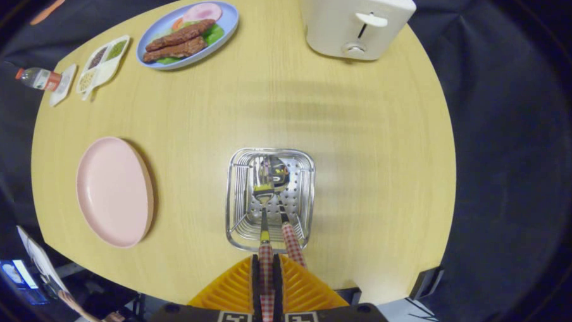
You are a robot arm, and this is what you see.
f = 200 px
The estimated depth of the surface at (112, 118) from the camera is 27.6 cm.
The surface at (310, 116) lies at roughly 28.7 cm from the camera.
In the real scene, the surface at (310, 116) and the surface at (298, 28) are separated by 20.5 cm, point to point.
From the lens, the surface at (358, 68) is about 29.2 cm away.
